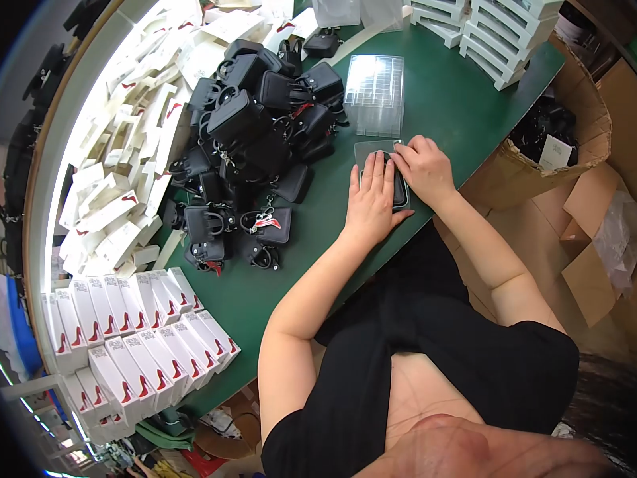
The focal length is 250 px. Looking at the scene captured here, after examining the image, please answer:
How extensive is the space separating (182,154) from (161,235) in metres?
0.266

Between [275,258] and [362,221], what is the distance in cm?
20.7

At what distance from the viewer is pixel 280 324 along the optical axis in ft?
1.166

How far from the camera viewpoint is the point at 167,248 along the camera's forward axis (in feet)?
2.020

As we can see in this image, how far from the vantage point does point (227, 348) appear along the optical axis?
50.6 centimetres

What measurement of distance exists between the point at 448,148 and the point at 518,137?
41.9 centimetres

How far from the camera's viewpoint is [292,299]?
371 millimetres

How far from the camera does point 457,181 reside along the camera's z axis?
1.362ft

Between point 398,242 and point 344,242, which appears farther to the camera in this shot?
point 398,242

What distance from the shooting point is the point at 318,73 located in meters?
0.410

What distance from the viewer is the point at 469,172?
0.403m

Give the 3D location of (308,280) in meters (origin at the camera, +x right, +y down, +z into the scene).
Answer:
(-0.015, 0.063, 0.375)

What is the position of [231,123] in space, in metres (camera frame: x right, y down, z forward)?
(-0.129, -0.166, 0.311)

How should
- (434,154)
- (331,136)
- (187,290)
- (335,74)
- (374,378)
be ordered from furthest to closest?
(187,290) > (331,136) > (335,74) > (434,154) > (374,378)

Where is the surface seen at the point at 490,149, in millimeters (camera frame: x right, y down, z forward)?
(344, -185, 382)

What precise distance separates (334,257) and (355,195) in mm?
113

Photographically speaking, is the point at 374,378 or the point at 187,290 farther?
the point at 187,290

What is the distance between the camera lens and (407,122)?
430 millimetres

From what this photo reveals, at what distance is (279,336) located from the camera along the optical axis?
1.124 feet

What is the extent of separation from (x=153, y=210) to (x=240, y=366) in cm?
49.0

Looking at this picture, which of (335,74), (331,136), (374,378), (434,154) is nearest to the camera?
(374,378)

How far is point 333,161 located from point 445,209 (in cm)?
24.2
